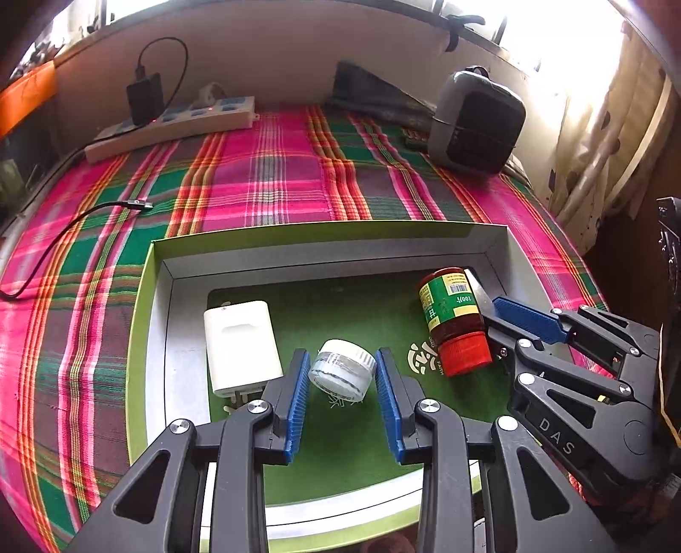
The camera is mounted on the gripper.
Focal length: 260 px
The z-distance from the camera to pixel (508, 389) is 136 mm.
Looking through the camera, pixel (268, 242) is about 136 mm away.
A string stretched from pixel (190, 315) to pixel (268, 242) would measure 61 mm.
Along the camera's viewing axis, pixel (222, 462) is 51 mm out.
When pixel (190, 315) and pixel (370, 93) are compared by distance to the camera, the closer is pixel (190, 315).
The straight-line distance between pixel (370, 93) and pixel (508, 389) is 419 mm.
